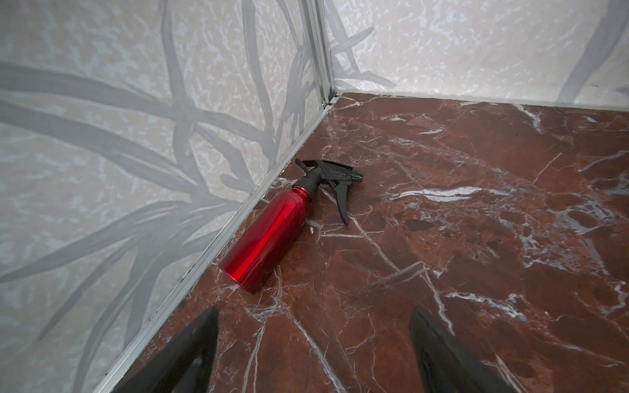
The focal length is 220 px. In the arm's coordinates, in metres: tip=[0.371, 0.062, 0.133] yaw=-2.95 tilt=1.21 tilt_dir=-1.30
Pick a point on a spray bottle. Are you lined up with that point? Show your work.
Spray bottle: at (269, 234)
Spot straight below the gripper: (343, 366)
Gap right in the picture ≈ -0.064 m
Gap up in the picture ≈ 0.104 m
Picture right, in the arm's axes = (cos(yaw), sin(yaw)) = (cos(-2.95), sin(-2.95)) = (-0.982, -0.190)
Picture up, in the arm's axes = (-sin(yaw), cos(yaw)) = (0.190, -0.982)
Move = gap right × picture right + gap up × picture up = -0.064 × (-0.982, -0.190) + 0.104 × (0.190, -0.982) = (0.083, -0.090) m
Goal = tip + move = (0.371, 0.062) + (0.083, -0.090) = (0.454, -0.028) m
Distance to move = √(0.083² + (-0.090)²) = 0.122 m
Lined up (within 0.02 m)? 0.122 ≥ 0.02, so no
